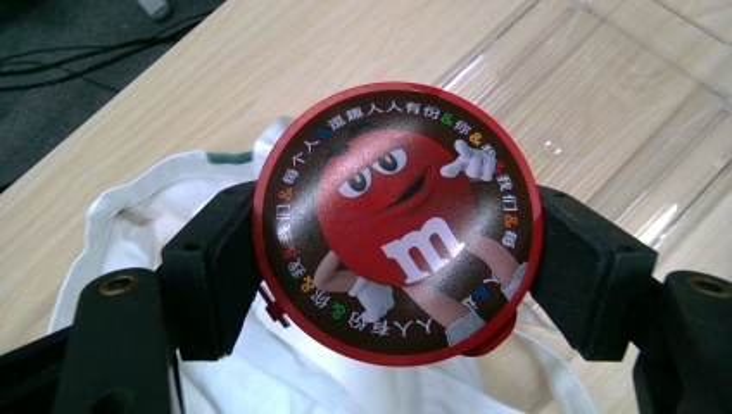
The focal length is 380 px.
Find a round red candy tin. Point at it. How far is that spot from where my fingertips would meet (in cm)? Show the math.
Where the fingertips would meet: at (399, 213), depth ≈ 11.2 cm
Round red candy tin: at (397, 207), depth ≈ 7.2 cm
Ahead = object depth - fingertip depth = 7.2 - 11.2 = -4.0 cm
Right of the fingertips ≈ -0.4 cm
Down from the fingertips ≈ -0.2 cm
Distance = √(ahead² + right² + down²) = √((-4.0)² + (-0.4)² + (-0.2)²) = 4.0 cm
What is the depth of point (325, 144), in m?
0.075
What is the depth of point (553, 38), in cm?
33.1
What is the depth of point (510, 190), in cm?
7.3
